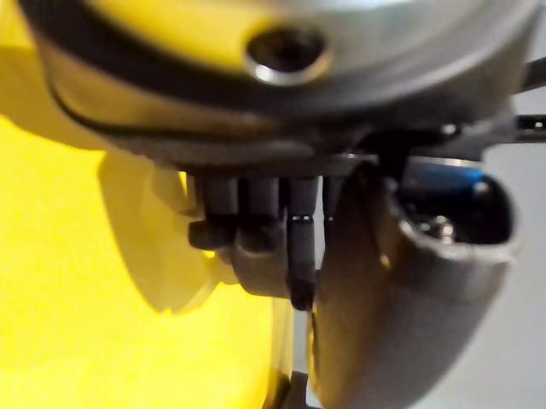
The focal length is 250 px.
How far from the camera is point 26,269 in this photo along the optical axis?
68 millimetres

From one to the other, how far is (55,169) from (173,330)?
0.256ft

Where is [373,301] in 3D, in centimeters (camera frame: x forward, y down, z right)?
(5.5, 1.8, 1.9)

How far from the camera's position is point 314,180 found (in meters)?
0.10

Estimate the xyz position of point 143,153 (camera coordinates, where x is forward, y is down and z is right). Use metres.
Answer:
(0.067, -0.017, -0.037)

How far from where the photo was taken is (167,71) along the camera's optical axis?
0.05 metres

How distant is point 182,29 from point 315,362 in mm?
90

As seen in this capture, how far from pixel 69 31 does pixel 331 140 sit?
0.05m

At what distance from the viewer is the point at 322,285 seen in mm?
73

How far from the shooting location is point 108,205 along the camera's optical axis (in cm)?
8.7

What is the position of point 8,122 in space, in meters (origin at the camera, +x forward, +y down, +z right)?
(0.064, -0.025, -0.071)

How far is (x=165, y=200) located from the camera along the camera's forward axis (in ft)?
0.35

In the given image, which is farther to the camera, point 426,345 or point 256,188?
point 256,188

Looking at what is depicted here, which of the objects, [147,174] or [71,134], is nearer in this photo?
[71,134]

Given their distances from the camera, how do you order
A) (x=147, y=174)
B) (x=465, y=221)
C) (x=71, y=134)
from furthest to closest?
(x=147, y=174)
(x=71, y=134)
(x=465, y=221)

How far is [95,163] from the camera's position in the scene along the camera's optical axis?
8.2 cm

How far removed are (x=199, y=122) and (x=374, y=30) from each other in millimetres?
36

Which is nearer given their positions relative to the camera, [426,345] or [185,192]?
[426,345]

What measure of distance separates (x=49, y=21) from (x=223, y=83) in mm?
32

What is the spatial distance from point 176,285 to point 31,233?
5.7 cm

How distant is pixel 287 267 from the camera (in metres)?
0.10

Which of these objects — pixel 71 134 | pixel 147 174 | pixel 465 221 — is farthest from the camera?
pixel 147 174

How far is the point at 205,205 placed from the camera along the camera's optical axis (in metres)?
0.10
